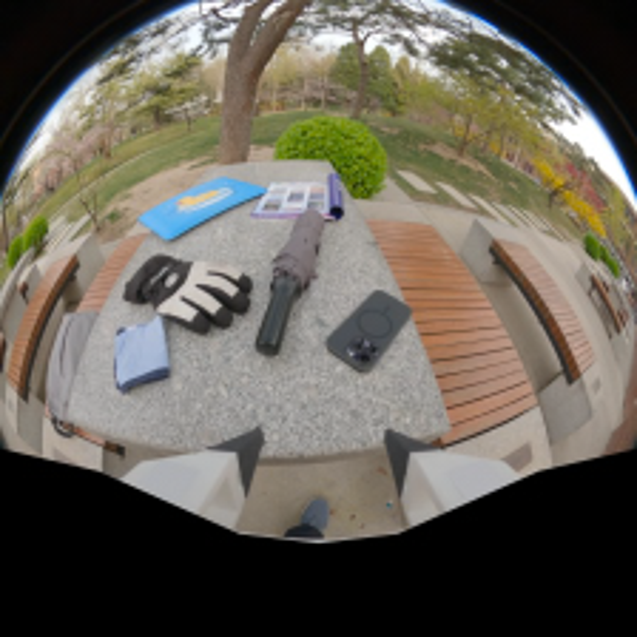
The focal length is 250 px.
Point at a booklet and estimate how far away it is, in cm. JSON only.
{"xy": [282, 200], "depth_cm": 62.2}
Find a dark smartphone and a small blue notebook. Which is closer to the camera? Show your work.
Dark smartphone: at (362, 339), depth: about 33.2 cm
Small blue notebook: at (177, 214), depth: about 53.7 cm
Compare the depths: 33.2 < 53.7
Answer: dark smartphone
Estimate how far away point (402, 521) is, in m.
0.699
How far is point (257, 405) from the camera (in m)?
0.273
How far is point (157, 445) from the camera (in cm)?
22.4
